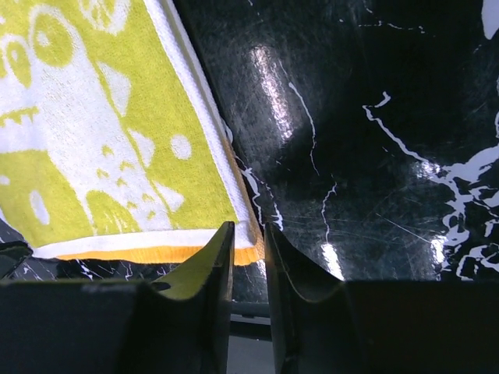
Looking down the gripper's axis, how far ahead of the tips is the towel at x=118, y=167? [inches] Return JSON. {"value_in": 2.0}
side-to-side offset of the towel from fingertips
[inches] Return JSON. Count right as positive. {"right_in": -3.2}
